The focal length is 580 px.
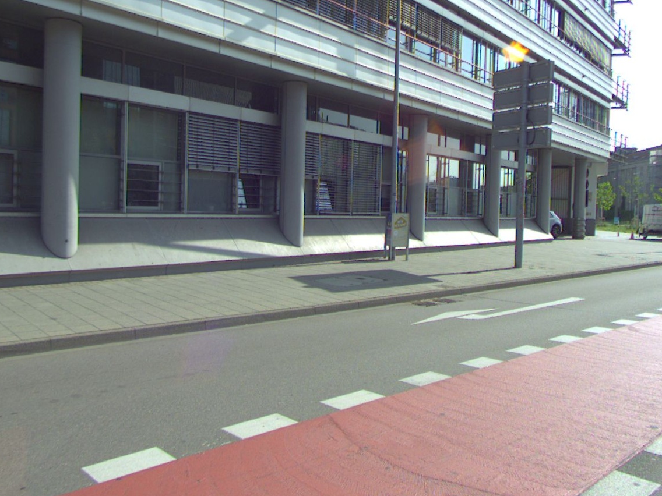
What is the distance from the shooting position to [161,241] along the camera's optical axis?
11254mm

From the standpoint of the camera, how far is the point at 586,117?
3087cm

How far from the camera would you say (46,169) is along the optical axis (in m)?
9.36

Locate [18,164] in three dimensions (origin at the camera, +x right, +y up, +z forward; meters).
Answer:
(-5.43, 1.39, 9.55)

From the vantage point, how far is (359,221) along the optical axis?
17.0m

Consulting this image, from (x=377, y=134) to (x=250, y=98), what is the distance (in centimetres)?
507

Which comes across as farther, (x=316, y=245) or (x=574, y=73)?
(x=574, y=73)

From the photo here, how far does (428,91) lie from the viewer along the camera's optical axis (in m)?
17.7

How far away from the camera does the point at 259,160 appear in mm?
13859

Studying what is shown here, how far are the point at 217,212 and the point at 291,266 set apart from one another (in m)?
2.06

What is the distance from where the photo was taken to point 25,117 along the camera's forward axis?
386 inches

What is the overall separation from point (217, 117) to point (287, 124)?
1.90 meters

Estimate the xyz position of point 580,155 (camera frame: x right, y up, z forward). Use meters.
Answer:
(13.51, 4.91, 32.75)

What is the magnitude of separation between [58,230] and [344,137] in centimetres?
926

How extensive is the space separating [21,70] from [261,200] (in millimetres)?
6346

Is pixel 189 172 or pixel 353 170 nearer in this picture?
pixel 189 172

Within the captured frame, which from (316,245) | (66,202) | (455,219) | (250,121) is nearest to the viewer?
(66,202)

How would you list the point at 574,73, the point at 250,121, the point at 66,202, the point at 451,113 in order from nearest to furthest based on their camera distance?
1. the point at 66,202
2. the point at 250,121
3. the point at 451,113
4. the point at 574,73

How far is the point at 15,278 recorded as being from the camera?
28.9 feet

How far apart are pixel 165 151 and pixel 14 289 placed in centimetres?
477

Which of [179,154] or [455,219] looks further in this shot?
[455,219]

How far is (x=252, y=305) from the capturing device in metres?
8.46

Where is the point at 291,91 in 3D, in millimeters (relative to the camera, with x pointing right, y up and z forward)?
(-966, 3674, 13845)
